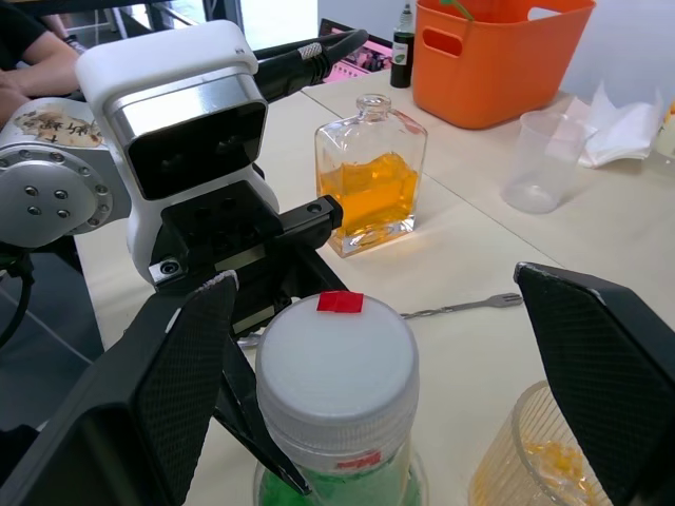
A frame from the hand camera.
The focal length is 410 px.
> I want to know how far the square bottle at [370, 191] is from the camera. Use a full sentence.
The distance between the camera and the square bottle at [370, 191] comes out to 37.9 centimetres.
> Report the depth value at the long spoon at [454, 308]. Use a full sentence.
The z-distance from the camera to the long spoon at [454, 308] is 35.8 centimetres.
> Depth order question: does the plastic cup at [539, 162] come after point [201, 419] going away from the camera? Write 1 for yes and 0 for no.
1
> How far away does point [320, 421] sit from the point where this was shot? Use a full sentence.
Relative to the camera, point [320, 421] sits at a depth of 8.1 centimetres.
